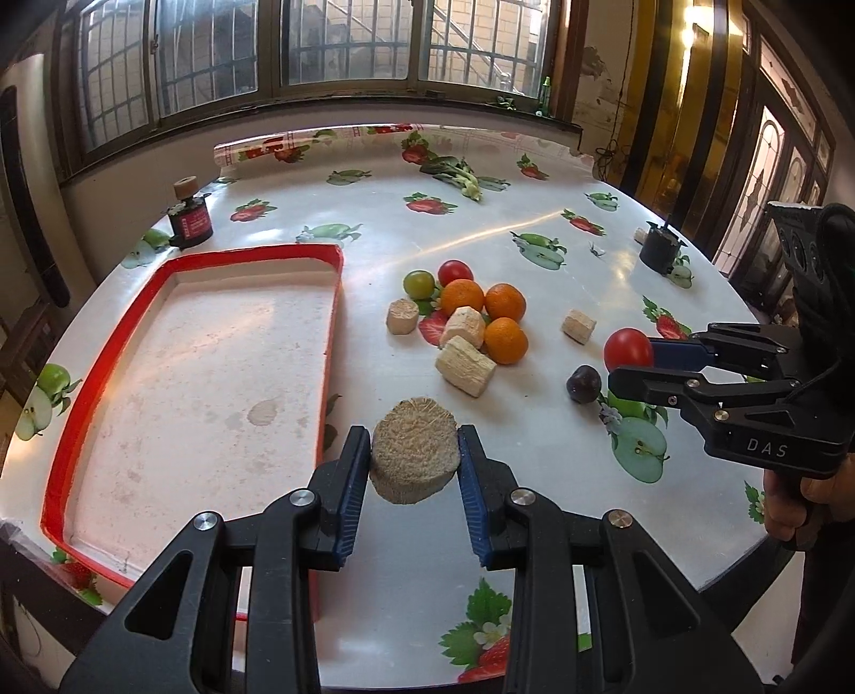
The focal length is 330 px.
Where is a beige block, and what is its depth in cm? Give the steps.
Pixel: (461, 364)
Edge pixels: (442, 349), (487, 384)
Size in the image = sqrt((487 - 442)^2 + (384 - 349)^2) = 57 px
Real size ≈ 3.8 cm
Distance = focal length * real size / size in the image = 330 * 3.8 / 57 = 22.0 cm
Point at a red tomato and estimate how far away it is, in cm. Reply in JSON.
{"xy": [628, 348], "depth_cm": 15.1}
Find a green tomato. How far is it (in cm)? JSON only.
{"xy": [420, 285], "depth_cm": 28.2}
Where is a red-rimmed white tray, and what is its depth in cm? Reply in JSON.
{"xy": [197, 408], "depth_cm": 19.7}
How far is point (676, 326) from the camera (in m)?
0.302
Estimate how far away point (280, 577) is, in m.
0.052
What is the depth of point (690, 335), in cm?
29.4
